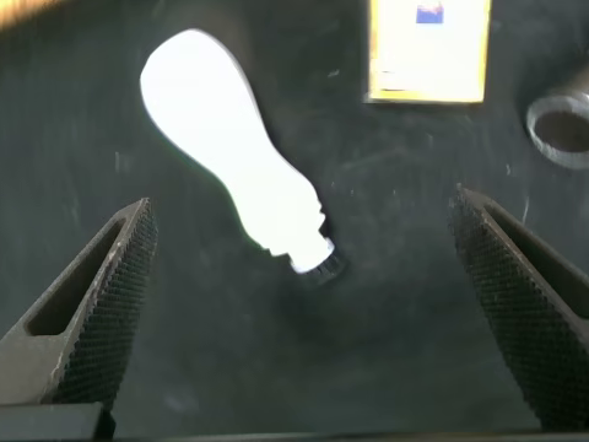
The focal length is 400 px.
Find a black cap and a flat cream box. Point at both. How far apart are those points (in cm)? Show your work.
Black cap: at (323, 269), depth ≈ 23.2 cm
Flat cream box: at (428, 49), depth ≈ 21.3 cm
Gap across the image ≈ 13.2 cm
Depth gap = 23.2 - 21.3 = 1.9 cm
Straight-line distance = √(gap across the image² + depth gap²) = √(13.2² + 1.9²) = 13.3 cm
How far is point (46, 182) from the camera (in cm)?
23.3
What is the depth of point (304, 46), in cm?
22.7
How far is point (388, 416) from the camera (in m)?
0.246
